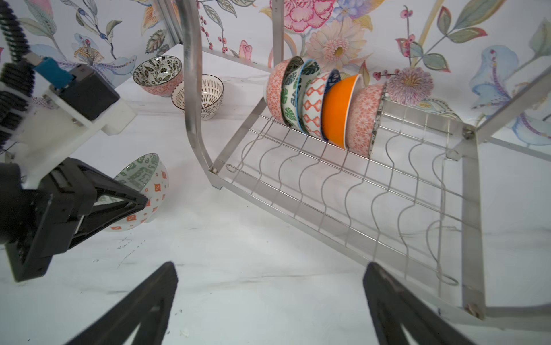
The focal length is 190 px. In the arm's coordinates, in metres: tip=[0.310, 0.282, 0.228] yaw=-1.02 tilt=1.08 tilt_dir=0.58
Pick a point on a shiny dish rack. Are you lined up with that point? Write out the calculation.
Shiny dish rack: at (393, 207)
Where the gripper would land if lowered straight down: (273, 295)
Error right in the image: about 0.207 m
Error up in the image: about 0.116 m
Image right, in the arm's axes = (cos(yaw), sin(yaw)) = (cos(-1.02), sin(-1.02)) = (0.523, -0.852)
Image up, in the arm's axes = (-sin(yaw), cos(yaw)) = (0.852, 0.523)
Move = error right * image right + error up * image up = 0.207 * (0.523, -0.852) + 0.116 * (0.852, 0.523) = (0.207, -0.116) m
Goal = tip + move = (0.310, 0.282) + (0.207, -0.116) = (0.517, 0.166) m
Length of the move = sqrt(0.207^2 + (-0.116)^2) = 0.237 m
Lined up (within 0.02 m)? 0.237 >= 0.02, so no
